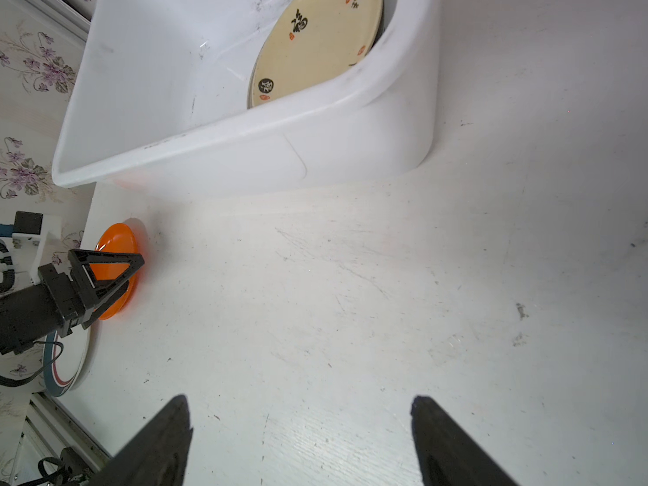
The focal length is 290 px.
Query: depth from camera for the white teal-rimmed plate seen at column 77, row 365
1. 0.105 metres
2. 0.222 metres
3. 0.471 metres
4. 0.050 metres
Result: 3
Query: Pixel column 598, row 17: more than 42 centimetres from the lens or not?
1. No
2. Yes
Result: 1
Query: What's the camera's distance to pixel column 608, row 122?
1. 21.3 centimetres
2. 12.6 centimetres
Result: 1
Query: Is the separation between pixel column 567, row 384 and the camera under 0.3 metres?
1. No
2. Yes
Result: 2
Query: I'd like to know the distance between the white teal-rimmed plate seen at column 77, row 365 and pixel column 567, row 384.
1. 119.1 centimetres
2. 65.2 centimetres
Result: 2
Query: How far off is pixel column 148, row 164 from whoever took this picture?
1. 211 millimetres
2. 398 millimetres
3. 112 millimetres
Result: 1
